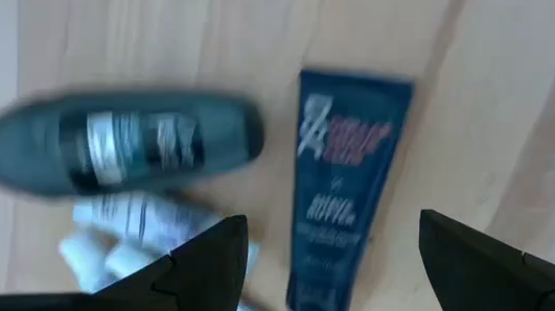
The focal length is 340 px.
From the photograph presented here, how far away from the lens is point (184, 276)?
6.6cm

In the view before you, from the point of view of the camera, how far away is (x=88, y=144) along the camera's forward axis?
0.448 ft

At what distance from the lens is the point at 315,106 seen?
13.5 centimetres

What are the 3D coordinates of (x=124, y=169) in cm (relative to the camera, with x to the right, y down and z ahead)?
(-6.0, 0.6, 13.8)

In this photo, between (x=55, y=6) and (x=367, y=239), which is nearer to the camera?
(x=367, y=239)

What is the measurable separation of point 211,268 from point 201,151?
7.1cm

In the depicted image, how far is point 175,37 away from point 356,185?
0.330ft

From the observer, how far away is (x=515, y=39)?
0.389ft

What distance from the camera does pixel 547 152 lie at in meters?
0.12

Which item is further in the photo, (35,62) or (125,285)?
(35,62)

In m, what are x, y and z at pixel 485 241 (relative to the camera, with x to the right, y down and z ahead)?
(0.050, 0.021, 0.076)

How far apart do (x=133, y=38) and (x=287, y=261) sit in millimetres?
126

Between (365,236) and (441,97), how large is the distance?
6.4 cm

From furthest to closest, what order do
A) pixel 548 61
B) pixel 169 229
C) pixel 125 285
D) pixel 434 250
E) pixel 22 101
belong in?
pixel 22 101 → pixel 169 229 → pixel 548 61 → pixel 434 250 → pixel 125 285

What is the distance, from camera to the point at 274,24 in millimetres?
139

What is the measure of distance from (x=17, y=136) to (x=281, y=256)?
0.401 ft

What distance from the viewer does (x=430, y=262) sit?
0.10 m

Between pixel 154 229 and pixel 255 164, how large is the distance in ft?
0.18

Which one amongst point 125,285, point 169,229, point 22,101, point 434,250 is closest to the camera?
point 125,285

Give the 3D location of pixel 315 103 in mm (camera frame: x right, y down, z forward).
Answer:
(15, -21, 136)

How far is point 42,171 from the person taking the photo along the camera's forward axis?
0.460 feet

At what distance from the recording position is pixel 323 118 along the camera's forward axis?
0.442ft
